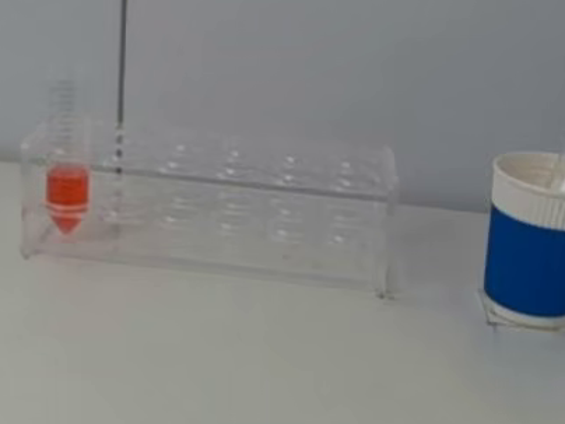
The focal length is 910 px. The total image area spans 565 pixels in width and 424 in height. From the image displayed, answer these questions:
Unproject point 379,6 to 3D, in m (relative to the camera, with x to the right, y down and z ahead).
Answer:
(0.072, -0.154, 0.706)

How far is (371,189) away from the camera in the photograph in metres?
0.752

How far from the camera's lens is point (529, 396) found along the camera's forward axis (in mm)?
485

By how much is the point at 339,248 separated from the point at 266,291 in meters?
0.066

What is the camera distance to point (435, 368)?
1.647 feet

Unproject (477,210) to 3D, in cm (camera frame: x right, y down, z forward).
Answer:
(15.8, 0.0, 76.2)

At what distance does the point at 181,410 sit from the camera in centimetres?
43.7

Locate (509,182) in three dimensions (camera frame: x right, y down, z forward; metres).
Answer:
(0.130, -0.016, 0.537)

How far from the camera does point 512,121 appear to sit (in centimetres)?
73.5

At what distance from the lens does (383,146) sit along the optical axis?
2.450 feet

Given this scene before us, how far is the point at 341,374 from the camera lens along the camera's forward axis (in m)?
0.485

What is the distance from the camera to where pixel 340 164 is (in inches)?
29.53

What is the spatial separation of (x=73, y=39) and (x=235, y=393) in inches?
14.86

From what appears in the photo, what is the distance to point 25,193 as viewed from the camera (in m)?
0.584

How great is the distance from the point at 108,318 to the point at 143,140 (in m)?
0.265

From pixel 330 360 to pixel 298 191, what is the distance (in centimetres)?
25.8

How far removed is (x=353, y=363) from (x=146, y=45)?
0.342m
